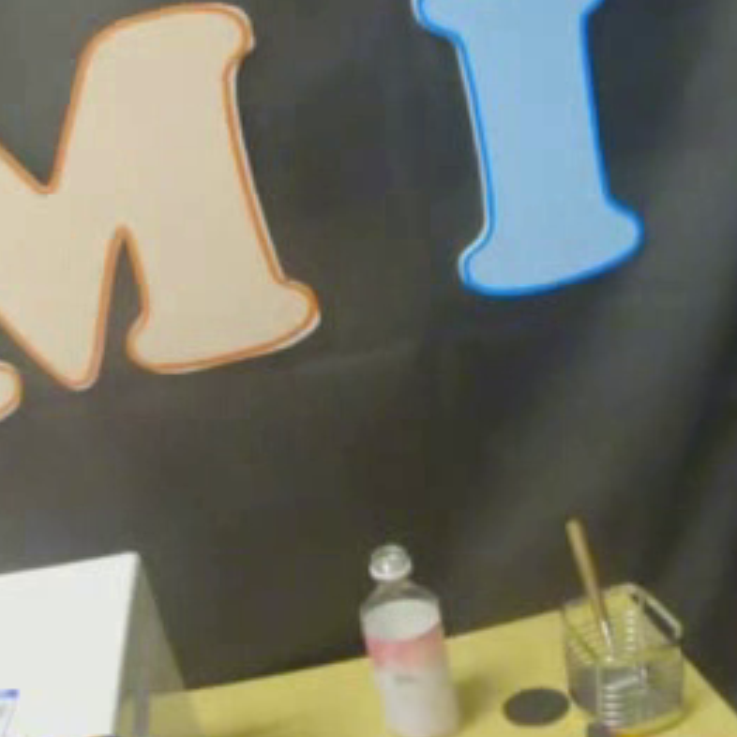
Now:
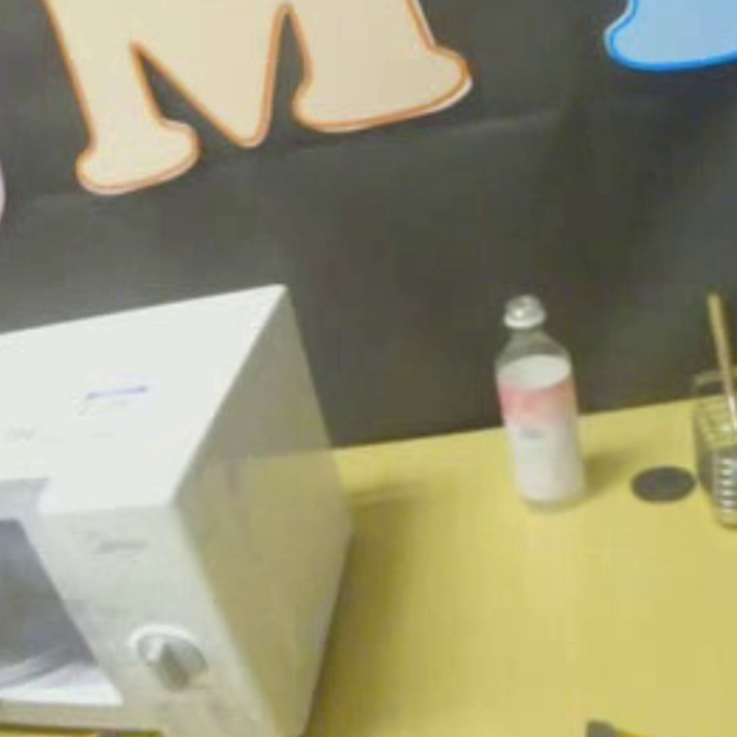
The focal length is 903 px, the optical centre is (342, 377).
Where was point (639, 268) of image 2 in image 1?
[489, 497]
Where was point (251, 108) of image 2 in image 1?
[81, 346]
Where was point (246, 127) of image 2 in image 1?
[74, 368]
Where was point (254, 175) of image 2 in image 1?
[80, 418]
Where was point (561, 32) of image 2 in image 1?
[415, 258]
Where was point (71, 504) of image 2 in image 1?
out of view
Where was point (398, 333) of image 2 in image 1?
[237, 574]
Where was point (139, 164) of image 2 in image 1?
out of view
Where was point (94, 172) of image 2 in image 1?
out of view
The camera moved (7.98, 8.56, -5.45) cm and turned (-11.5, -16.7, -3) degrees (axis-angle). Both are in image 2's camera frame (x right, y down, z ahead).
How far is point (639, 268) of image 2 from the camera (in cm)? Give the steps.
Match in image 1: (489, 497)
Lens distortion: too large to triangulate
Depth ≈ 76.9 cm
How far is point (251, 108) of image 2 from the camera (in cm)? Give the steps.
Match in image 1: (81, 346)
Lens distortion: too large to triangulate
Depth ≈ 74.2 cm
